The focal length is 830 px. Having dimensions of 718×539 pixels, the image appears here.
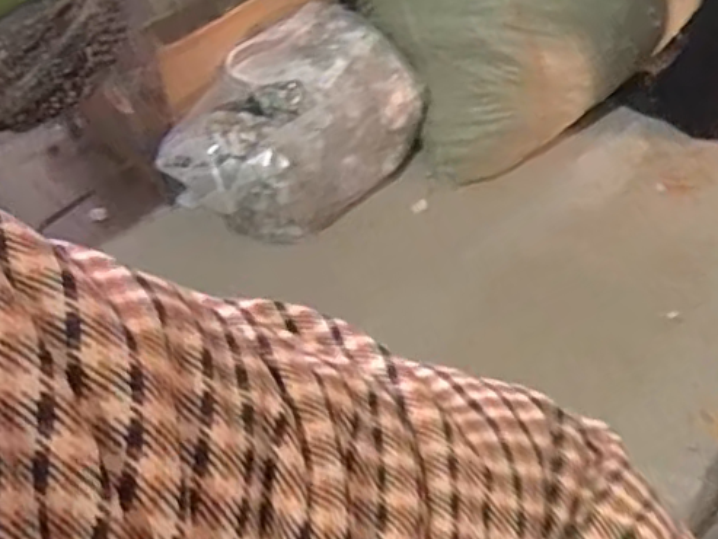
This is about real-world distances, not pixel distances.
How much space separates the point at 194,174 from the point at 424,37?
0.464 meters

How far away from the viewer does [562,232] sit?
141.2 centimetres

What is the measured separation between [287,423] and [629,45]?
1.429m

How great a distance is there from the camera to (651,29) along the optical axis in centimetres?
147.9

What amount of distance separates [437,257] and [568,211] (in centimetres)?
24.4

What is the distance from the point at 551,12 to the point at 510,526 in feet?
3.872

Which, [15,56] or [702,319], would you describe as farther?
[702,319]

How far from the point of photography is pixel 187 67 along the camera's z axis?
136.0 centimetres

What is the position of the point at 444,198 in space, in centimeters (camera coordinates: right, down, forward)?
(15.1, -12.5, 146.4)

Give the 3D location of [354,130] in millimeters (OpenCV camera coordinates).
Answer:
(-7, -230, 1362)

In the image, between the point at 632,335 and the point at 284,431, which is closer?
the point at 284,431

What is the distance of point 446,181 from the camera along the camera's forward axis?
4.831 ft

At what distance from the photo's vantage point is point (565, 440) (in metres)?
0.285

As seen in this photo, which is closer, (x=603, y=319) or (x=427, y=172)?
(x=603, y=319)

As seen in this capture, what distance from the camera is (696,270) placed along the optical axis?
132.2cm

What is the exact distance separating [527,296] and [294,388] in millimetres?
1170

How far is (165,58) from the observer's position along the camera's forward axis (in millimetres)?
1323

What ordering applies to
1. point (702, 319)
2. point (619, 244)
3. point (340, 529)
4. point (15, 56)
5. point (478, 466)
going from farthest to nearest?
point (619, 244), point (702, 319), point (15, 56), point (478, 466), point (340, 529)

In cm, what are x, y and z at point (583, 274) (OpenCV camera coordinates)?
(35.9, 0.6, 134.8)

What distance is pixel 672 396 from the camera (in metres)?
1.199

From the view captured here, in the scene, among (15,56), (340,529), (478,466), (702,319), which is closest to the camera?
(340,529)

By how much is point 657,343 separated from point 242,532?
45.53 inches

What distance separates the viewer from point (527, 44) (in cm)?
132.2
